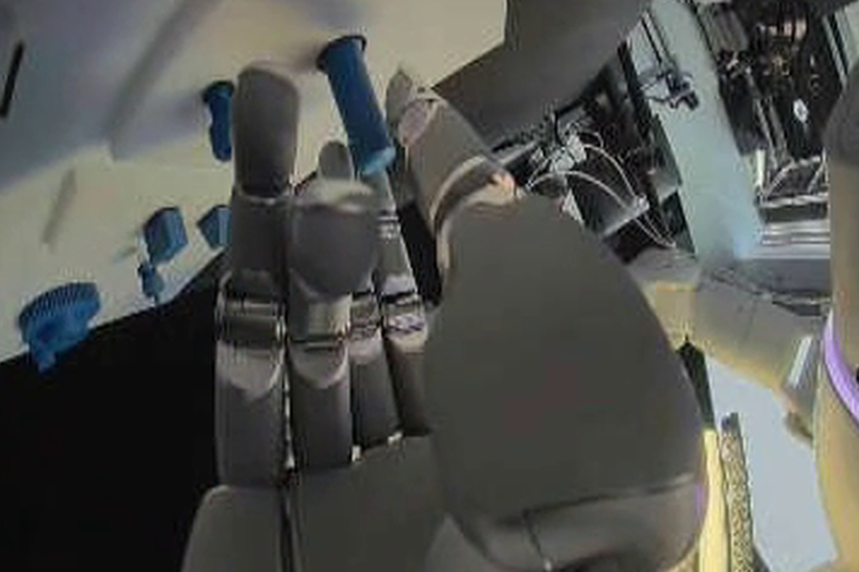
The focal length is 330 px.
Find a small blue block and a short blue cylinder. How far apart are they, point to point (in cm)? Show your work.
Small blue block: pixel (162, 232), depth ~ 12.3 cm
Short blue cylinder: pixel (367, 136), depth ~ 11.4 cm
Gap across the image ~ 11.7 cm
Depth gap = 12.3 - 11.4 = 0.9 cm
Distance = sqrt(gap across the image**2 + depth gap**2) = sqrt(11.7**2 + 0.9**2) = 11.7 cm
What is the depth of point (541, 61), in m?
0.303
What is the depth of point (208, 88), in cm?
8.9
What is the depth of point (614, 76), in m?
0.496
